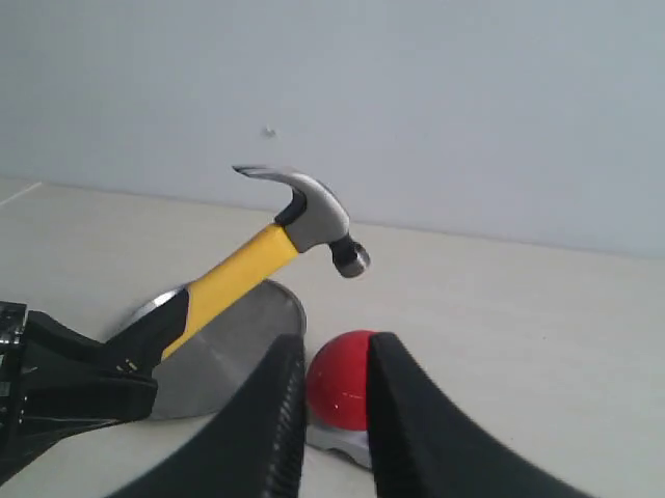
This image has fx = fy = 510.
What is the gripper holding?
A claw hammer
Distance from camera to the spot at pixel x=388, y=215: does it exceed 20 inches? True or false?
True
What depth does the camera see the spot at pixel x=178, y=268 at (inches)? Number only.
26.4
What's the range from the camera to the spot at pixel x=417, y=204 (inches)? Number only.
26.5
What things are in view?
Hammer, round grey plate, red dome on a grey base, black grippers, pale table
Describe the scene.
A black gripper at the left holds a claw hammer by its yellow and black handle above a pale table. Behind it lie a round grey plate and a red dome-shaped object on a grey base. A blurry dark gripper part is in the foreground, and a plain light wall is in the background.
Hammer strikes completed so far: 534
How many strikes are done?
534 strikes have been completed.
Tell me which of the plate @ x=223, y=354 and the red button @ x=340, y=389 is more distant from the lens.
plate
